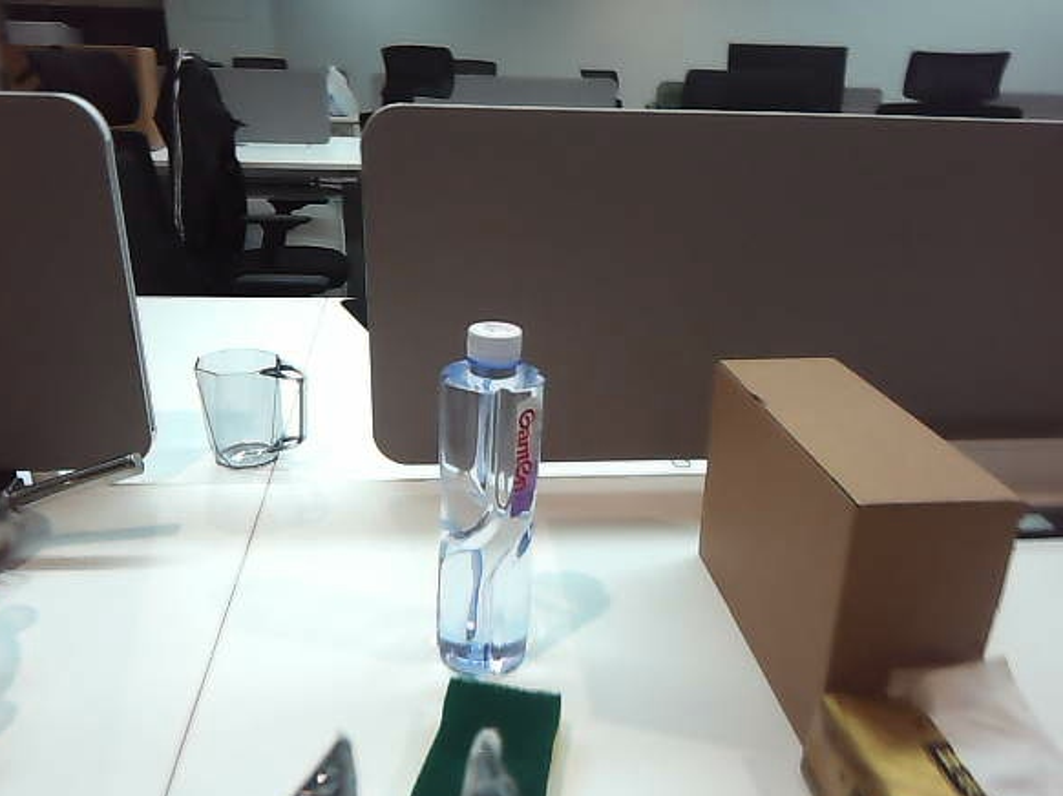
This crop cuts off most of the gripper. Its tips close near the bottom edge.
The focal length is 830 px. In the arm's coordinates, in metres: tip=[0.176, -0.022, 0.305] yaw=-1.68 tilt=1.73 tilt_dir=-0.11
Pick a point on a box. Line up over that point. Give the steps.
Box: at (853, 546)
Where the gripper would land: below the picture
Gap right in the picture ≈ 0.193 m
Gap up in the picture ≈ 0.316 m
Picture right, in the arm's axes = (cos(yaw), sin(yaw)) = (cos(-1.68), sin(-1.68)) = (-0.109, -0.994)
Picture up, in the arm's axes = (-sin(yaw), cos(yaw)) = (0.994, -0.109)
Move = gap right × picture right + gap up × picture up = 0.193 × (-0.109, -0.994) + 0.316 × (0.994, -0.109) = (0.293, -0.226) m
Target = tip + move = (0.176, -0.022) + (0.293, -0.226) = (0.469, -0.248) m
Distance to move = √(0.293² + (-0.226)²) = 0.370 m
Lined up to begin with (within 0.02 m)? 0.370 ≥ 0.02, so no
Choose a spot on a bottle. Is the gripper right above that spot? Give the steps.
Bottle: at (488, 391)
Where the gripper would land: below the picture
Gap right in the picture ≈ 0.002 m
Gap up in the picture ≈ 0.380 m
Picture right, in the arm's axes = (cos(yaw), sin(yaw)) = (cos(-1.68), sin(-1.68)) = (-0.109, -0.994)
Picture up, in the arm's axes = (-sin(yaw), cos(yaw)) = (0.994, -0.109)
Move = gap right × picture right + gap up × picture up = 0.002 × (-0.109, -0.994) + 0.380 × (0.994, -0.109) = (0.378, -0.043) m
Target = tip + move = (0.176, -0.022) + (0.378, -0.043) = (0.554, -0.065) m
Distance to move = √(0.378² + (-0.043)²) = 0.380 m
Lined up (within 0.02 m)? 0.380 ≥ 0.02, so no
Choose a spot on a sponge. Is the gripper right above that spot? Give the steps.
Sponge: at (525, 716)
Where the gripper would land: below the picture
Gap right in the picture ≈ 0.021 m
Gap up in the picture ≈ 0.322 m
Picture right, in the arm's axes = (cos(yaw), sin(yaw)) = (cos(-1.68), sin(-1.68)) = (-0.109, -0.994)
Picture up, in the arm's axes = (-sin(yaw), cos(yaw)) = (0.994, -0.109)
Move = gap right × picture right + gap up × picture up = 0.021 × (-0.109, -0.994) + 0.322 × (0.994, -0.109) = (0.318, -0.056) m
Target = tip + move = (0.176, -0.022) + (0.318, -0.056) = (0.494, -0.078) m
Distance to move = √(0.318² + (-0.056)²) = 0.323 m
Lined up (within 0.02 m)? 0.323 ≥ 0.02, so no
